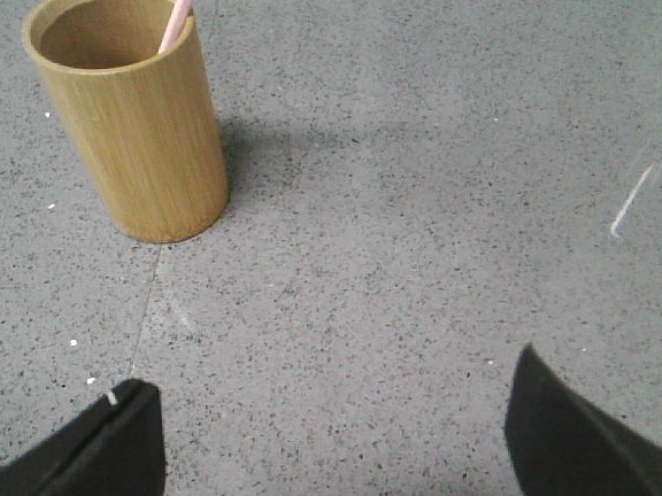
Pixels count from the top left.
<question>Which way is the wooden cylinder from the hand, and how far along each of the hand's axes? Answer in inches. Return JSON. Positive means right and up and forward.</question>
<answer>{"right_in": -3.8, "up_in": 1.5, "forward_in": 7.4}</answer>
